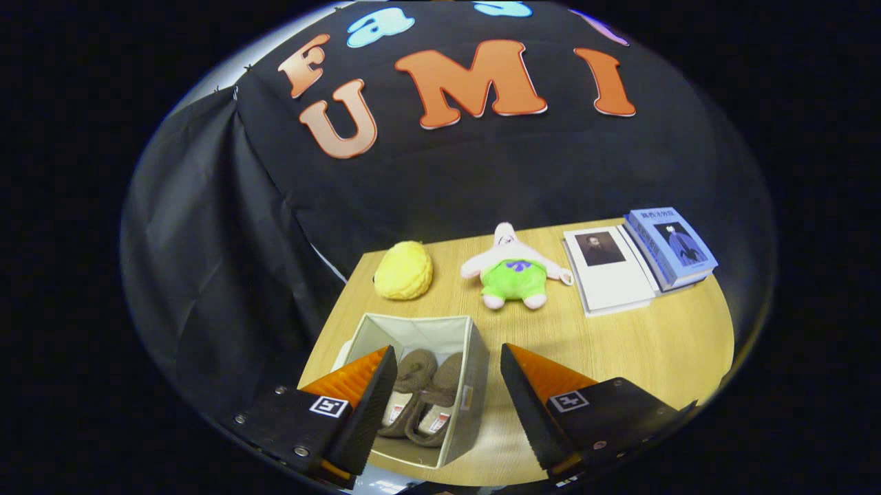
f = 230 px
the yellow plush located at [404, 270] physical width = 143 mm
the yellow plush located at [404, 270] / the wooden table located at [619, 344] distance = 504 mm
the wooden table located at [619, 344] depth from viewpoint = 308 mm
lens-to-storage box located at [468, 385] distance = 235 mm
